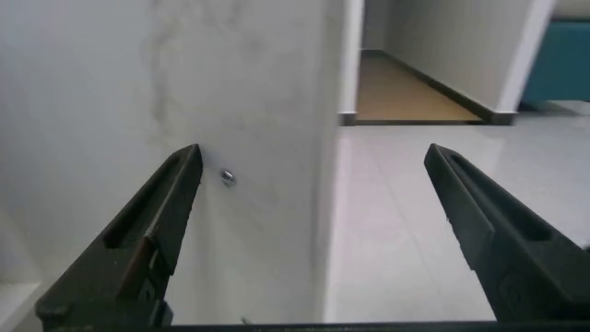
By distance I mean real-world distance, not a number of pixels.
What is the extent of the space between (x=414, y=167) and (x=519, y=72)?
0.76 meters

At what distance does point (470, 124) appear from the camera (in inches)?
62.92

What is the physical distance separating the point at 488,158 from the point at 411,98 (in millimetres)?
806

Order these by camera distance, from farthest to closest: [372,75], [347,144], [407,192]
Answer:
[372,75] → [347,144] → [407,192]

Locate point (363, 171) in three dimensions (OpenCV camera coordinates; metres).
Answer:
(0.298, 0.003, 1.256)

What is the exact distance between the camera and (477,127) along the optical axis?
1.53m

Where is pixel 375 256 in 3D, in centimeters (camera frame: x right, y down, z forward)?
(23.8, 24.7, 85.5)

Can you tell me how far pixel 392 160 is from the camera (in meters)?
1.32

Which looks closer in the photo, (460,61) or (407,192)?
(407,192)

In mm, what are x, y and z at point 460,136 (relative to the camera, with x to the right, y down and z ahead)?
(817, -163, 1448)

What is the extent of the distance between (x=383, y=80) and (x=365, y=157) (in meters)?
1.15

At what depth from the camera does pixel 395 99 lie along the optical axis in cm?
191.4

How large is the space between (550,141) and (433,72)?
0.93 m

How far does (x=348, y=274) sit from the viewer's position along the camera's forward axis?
0.80 metres

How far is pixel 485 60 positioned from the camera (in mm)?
1600

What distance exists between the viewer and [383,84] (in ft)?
7.19

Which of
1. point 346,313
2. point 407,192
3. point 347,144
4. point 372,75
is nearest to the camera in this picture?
point 346,313

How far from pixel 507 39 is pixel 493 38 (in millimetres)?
103

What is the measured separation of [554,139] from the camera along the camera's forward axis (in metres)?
1.40

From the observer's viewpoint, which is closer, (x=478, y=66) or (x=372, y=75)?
(x=478, y=66)

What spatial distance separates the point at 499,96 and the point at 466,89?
10.35 inches

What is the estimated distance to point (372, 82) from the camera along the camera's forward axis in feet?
7.28

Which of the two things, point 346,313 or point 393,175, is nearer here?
point 346,313
